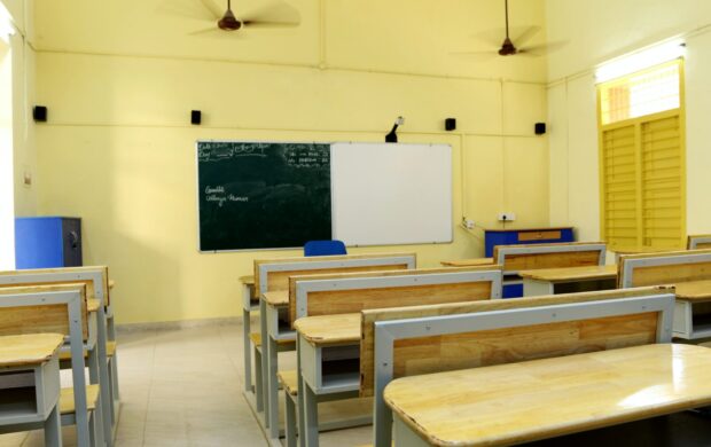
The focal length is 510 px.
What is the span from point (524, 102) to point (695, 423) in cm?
612

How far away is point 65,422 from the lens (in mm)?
1996

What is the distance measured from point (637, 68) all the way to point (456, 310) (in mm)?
5655

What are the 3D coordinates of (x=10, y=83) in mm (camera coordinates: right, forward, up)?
(-3007, 4492, 1226)

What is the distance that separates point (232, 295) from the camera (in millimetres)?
5770

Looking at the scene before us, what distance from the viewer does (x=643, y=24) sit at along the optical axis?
5633mm

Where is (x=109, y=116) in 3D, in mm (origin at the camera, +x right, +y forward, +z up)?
(-2572, 5383, 1121)

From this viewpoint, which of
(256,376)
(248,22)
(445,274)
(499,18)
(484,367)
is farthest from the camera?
(499,18)

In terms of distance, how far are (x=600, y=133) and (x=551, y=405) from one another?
6.07 m

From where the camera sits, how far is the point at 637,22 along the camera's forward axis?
18.7 feet

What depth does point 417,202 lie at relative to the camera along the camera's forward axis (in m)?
6.40

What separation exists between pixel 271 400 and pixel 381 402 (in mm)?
1712

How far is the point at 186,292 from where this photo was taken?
5621 millimetres

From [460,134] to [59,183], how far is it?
4647 millimetres

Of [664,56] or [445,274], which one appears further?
[664,56]

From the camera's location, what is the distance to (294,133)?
19.5ft

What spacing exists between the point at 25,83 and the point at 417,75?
4.26m

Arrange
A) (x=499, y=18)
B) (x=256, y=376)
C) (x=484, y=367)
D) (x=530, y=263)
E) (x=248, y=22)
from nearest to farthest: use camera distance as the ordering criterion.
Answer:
(x=484, y=367)
(x=256, y=376)
(x=530, y=263)
(x=248, y=22)
(x=499, y=18)

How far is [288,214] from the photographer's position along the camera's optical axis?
19.3 feet

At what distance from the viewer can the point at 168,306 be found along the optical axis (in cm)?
557

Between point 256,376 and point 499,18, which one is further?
point 499,18

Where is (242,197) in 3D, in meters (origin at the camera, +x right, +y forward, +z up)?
(-1.25, 5.71, 0.29)

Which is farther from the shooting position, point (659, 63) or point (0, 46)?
point (659, 63)
